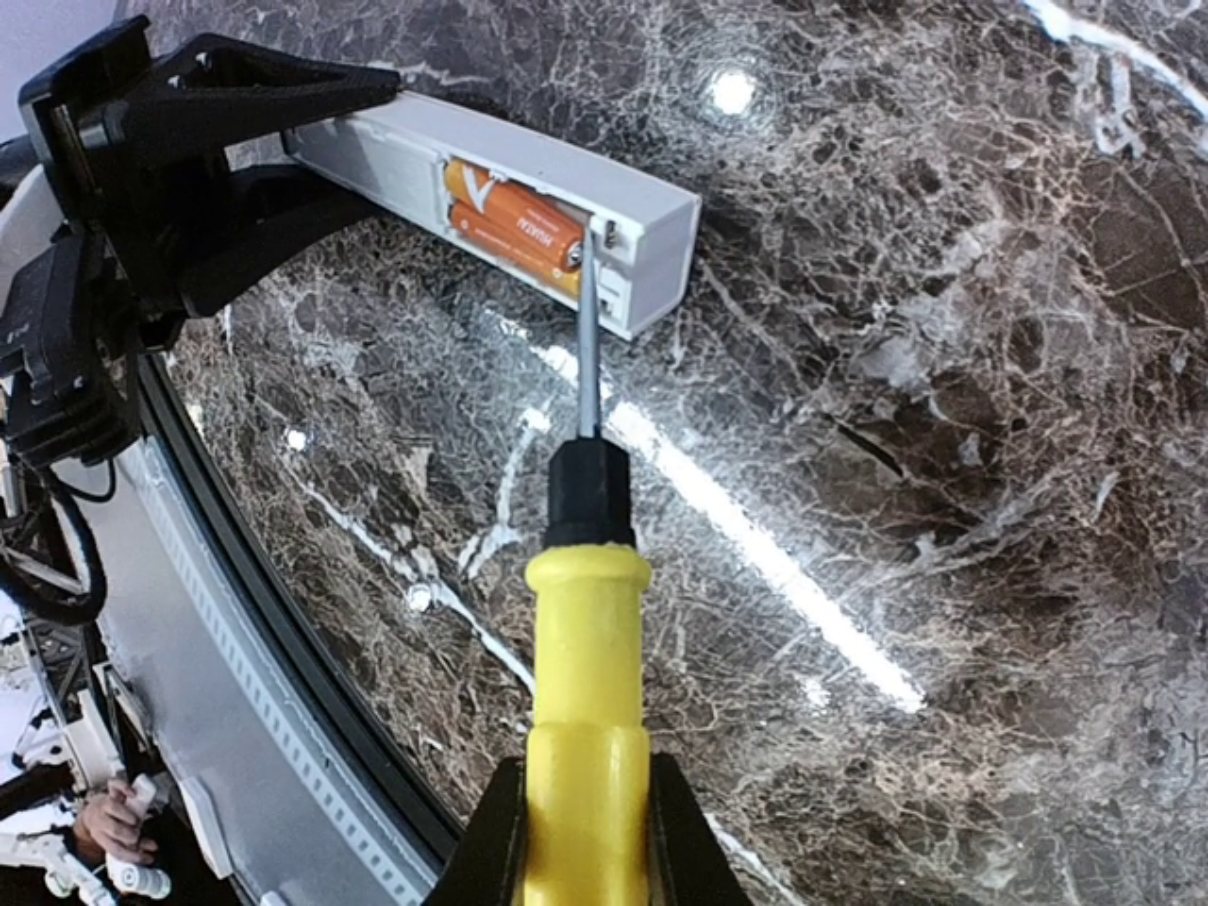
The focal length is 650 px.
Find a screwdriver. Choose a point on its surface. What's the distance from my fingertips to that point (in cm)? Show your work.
Where the fingertips would meet: at (588, 782), depth ≈ 9.4 cm
Screwdriver: at (589, 744), depth ≈ 7.8 cm
Forward = object depth - fingertip depth = 7.8 - 9.4 = -1.6 cm
Right of the fingertips ≈ 0.0 cm
Down from the fingertips ≈ -1.5 cm
Total distance = sqrt(forward^2 + right^2 + down^2) = sqrt((-1.6)^2 + 0.0^2 + (-1.5)^2) = 2.2 cm
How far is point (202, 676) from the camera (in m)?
0.40
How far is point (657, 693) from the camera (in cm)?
17.3
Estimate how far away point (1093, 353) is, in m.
0.10
